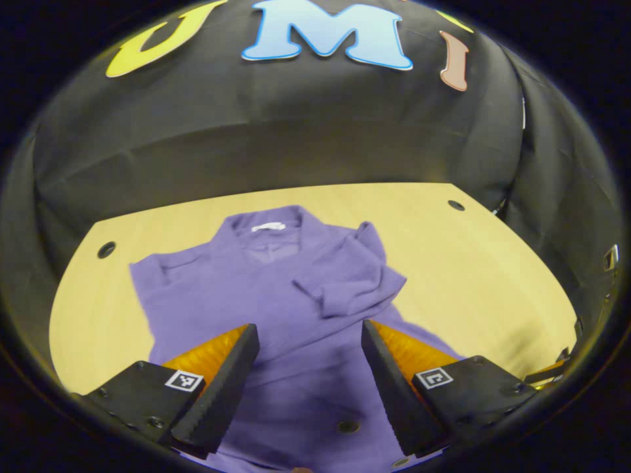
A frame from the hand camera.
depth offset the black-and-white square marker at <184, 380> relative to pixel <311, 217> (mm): -316
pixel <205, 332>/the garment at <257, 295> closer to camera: pixel <205, 332>
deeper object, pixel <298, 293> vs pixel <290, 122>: pixel <290, 122>
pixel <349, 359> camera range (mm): 172
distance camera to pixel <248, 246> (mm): 318
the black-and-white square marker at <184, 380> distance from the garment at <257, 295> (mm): 177
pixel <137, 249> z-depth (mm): 327
